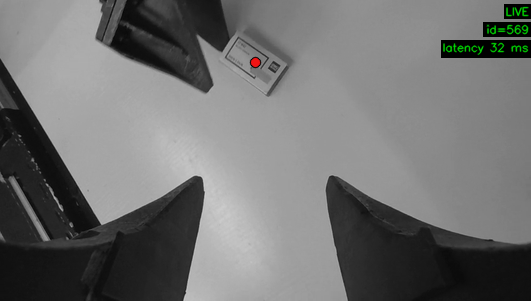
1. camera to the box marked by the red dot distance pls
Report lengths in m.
0.292m.
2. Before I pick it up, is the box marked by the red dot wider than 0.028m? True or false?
True.
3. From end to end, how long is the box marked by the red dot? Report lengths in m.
0.072m.
